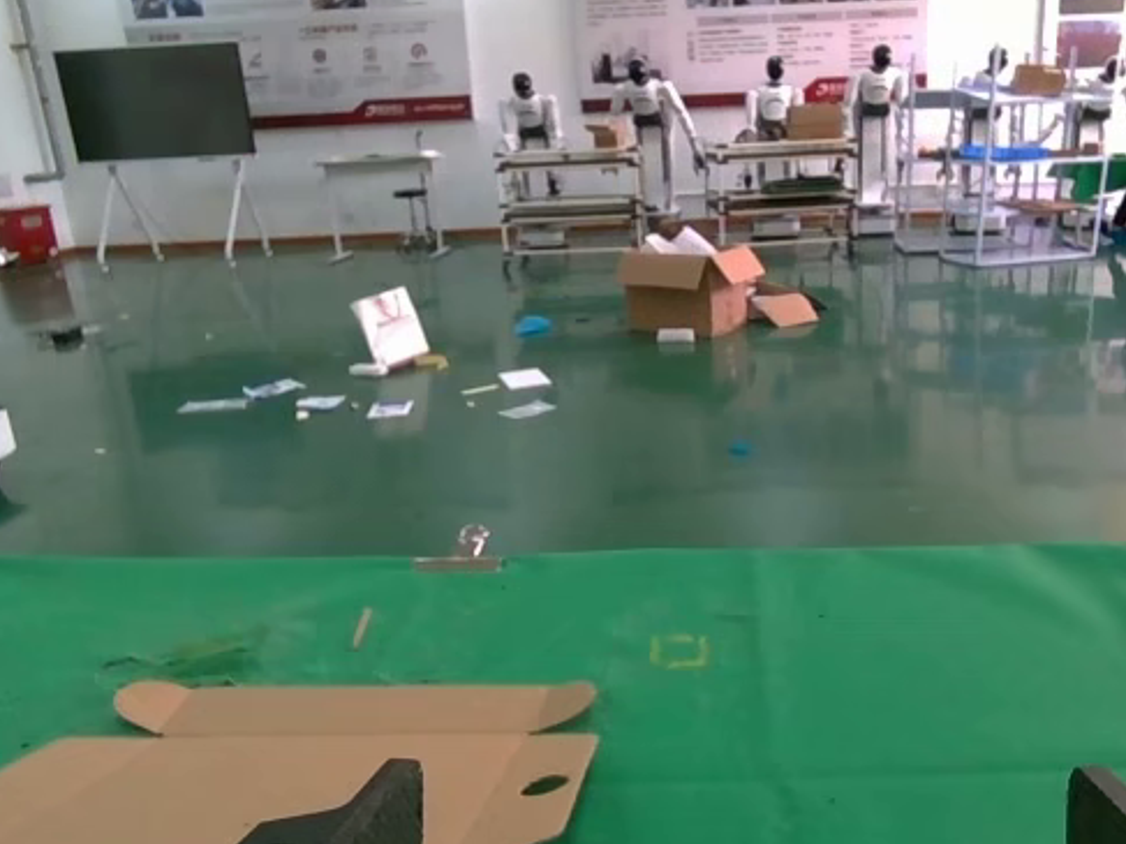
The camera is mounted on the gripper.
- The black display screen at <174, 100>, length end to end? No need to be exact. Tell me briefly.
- Somewhere around 1284 millimeters.
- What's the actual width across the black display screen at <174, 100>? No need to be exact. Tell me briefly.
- It measures about 801 millimeters.
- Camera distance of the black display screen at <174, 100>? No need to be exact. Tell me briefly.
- The black display screen at <174, 100> sits about 6765 millimeters away.
